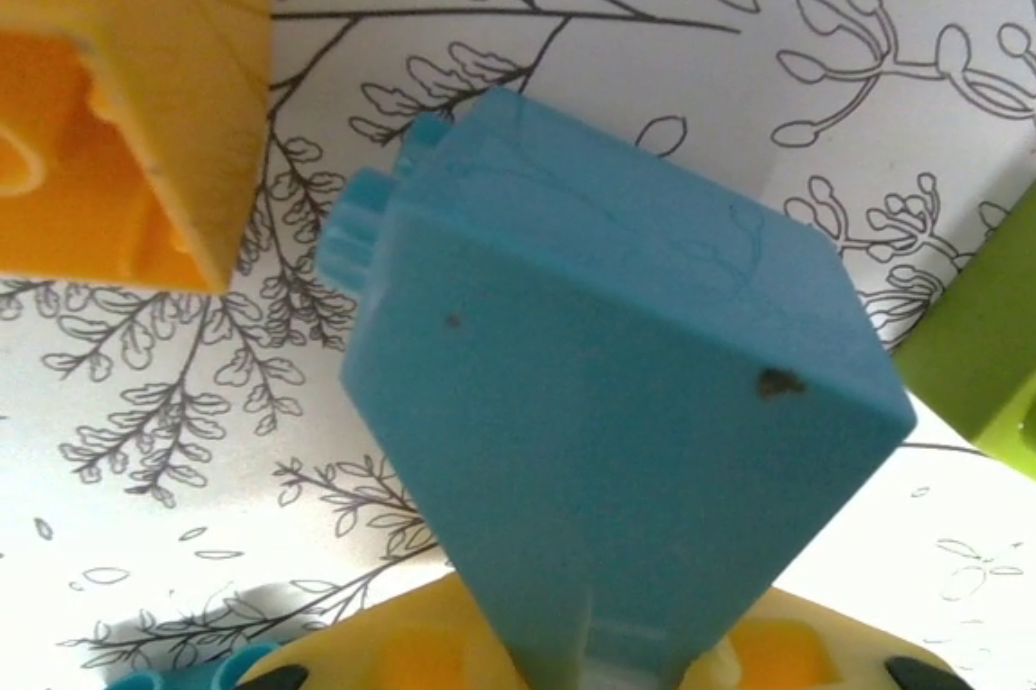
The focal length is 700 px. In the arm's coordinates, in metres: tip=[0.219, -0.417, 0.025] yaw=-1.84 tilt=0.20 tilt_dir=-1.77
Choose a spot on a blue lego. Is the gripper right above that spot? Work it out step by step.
Blue lego: pixel (622, 377)
Spot straight below the gripper: (596, 585)
Gap right in the picture ~ -0.004 m
Gap up in the picture ~ 0.048 m
Picture right, in the arm's axes = (cos(yaw), sin(yaw)) = (cos(-1.84), sin(-1.84)) = (-0.266, -0.964)
Picture up, in the arm's axes = (-sin(yaw), cos(yaw)) = (0.964, -0.266)
Move = gap right * picture right + gap up * picture up = -0.004 * (-0.266, -0.964) + 0.048 * (0.964, -0.266) = (0.047, -0.009) m
New position = tip + move = (0.219, -0.417) + (0.047, -0.009) = (0.266, -0.426) m
Distance to move = sqrt(0.047**2 + (-0.009)**2) = 0.048 m
Lined up (within 0.02 m)? 0.048 >= 0.02, so no
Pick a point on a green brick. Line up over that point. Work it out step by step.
Green brick: pixel (1031, 355)
Spot straight below the gripper: (596, 585)
Gap right in the picture ~ 0.049 m
Gap up in the picture ~ 0.034 m
Picture right, in the arm's axes = (cos(yaw), sin(yaw)) = (cos(-1.84), sin(-1.84)) = (-0.266, -0.964)
Picture up, in the arm's axes = (-sin(yaw), cos(yaw)) = (0.964, -0.266)
Move = gap right * picture right + gap up * picture up = 0.049 * (-0.266, -0.964) + 0.034 * (0.964, -0.266) = (0.020, -0.056) m
New position = tip + move = (0.219, -0.417) + (0.020, -0.056) = (0.239, -0.473) m
Distance to move = sqrt(0.020**2 + (-0.056)**2) = 0.059 m
Lined up to begin with (within 0.02 m)? 0.059 >= 0.02, so no
